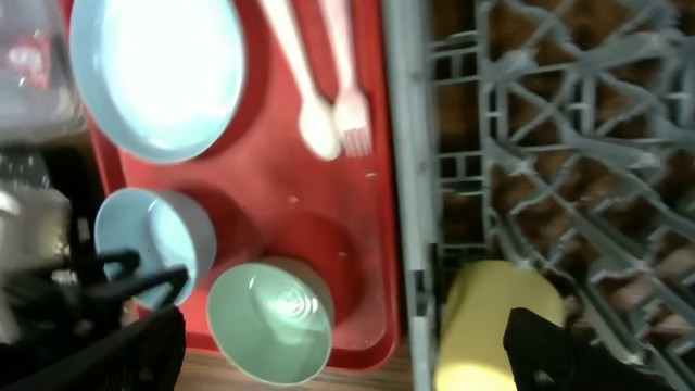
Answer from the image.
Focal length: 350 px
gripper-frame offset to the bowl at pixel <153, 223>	Left 202 mm, down 110 mm, forward 250 mm
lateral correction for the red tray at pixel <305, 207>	Left
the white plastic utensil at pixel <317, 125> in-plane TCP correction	Left 23 mm, up 2 mm
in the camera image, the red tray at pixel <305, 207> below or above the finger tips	Above
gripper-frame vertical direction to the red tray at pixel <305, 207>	Down
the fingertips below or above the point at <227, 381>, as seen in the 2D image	Above
